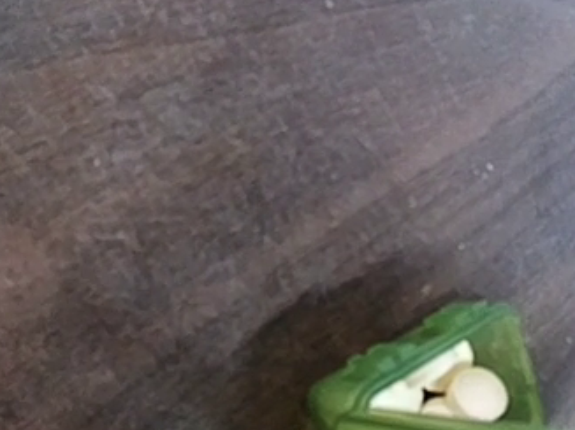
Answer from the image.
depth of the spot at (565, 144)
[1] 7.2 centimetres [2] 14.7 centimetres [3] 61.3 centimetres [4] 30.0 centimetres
2
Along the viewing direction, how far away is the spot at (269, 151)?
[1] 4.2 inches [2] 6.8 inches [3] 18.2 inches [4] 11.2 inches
1
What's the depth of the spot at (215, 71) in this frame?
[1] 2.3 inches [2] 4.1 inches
2
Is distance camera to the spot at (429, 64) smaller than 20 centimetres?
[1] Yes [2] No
1
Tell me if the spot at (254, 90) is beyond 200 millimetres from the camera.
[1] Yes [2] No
2
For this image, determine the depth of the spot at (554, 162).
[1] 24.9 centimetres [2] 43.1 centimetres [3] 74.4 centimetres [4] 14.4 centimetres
4
